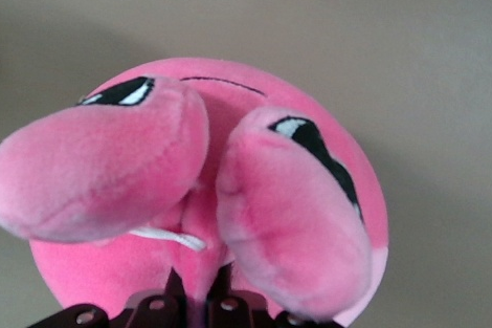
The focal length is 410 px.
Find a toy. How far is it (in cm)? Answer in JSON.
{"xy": [194, 166], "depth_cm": 10.8}
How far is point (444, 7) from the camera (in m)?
0.371
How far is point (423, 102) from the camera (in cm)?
39.4
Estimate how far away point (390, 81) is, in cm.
39.1
